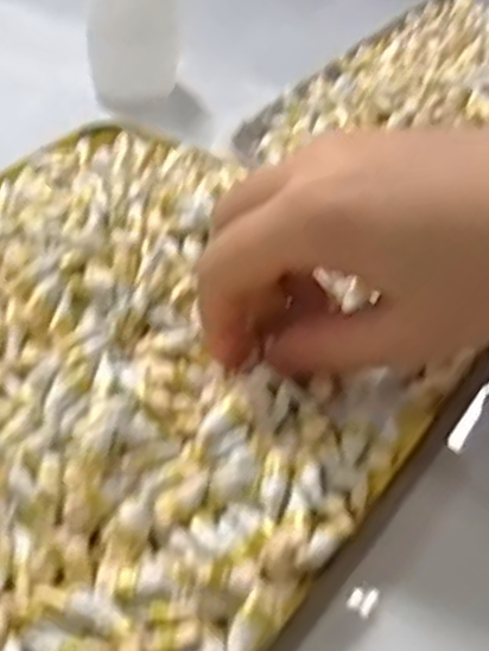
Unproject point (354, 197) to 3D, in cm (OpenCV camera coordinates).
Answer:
(2.9, -3.4, 24.2)

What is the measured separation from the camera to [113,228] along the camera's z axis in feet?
1.082

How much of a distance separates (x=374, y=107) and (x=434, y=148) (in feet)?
0.511

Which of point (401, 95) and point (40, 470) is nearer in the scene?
point (40, 470)

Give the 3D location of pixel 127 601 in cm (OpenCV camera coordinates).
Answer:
(-2.8, 6.7, 22.8)

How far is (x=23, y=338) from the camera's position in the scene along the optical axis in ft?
0.940

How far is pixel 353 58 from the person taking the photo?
45.0 centimetres

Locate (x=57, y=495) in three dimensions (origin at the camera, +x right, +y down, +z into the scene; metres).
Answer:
(-0.049, 0.044, 0.243)

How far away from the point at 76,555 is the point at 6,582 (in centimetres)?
1.8

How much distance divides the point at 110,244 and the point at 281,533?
12.8cm

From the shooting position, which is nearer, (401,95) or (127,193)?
(127,193)

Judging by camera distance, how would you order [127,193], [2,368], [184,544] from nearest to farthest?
[184,544] < [2,368] < [127,193]

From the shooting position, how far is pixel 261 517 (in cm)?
24.7

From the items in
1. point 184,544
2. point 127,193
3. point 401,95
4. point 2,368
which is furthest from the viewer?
point 401,95

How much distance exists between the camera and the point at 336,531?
9.75 inches

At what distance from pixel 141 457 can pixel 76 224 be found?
105 millimetres

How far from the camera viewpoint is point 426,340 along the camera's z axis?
257 mm

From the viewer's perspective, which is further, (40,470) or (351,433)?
(351,433)

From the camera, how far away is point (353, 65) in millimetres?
447

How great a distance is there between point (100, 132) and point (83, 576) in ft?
0.737

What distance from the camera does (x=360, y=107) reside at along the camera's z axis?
1.307ft

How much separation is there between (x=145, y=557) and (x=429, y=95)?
0.254 meters

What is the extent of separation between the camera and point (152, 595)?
22.9 cm
